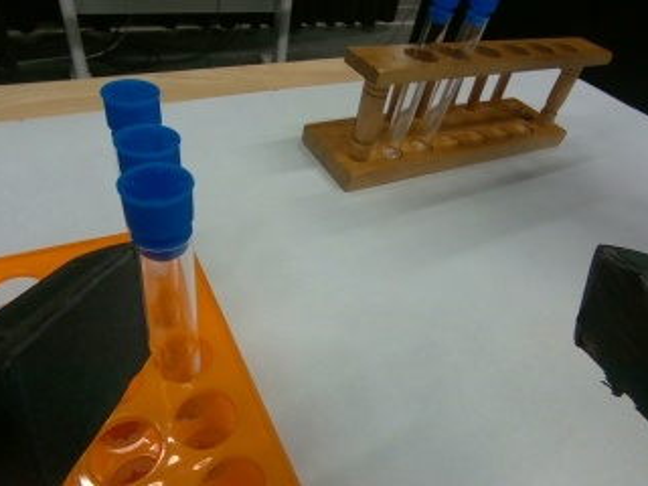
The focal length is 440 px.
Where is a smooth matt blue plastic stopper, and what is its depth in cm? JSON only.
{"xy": [130, 96], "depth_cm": 12.6}
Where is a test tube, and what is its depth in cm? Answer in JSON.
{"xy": [154, 187], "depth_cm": 10.3}
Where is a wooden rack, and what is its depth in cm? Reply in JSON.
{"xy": [495, 126], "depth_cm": 38.3}
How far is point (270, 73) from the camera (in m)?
0.469
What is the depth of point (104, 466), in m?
0.119
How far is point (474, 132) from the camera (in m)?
0.370
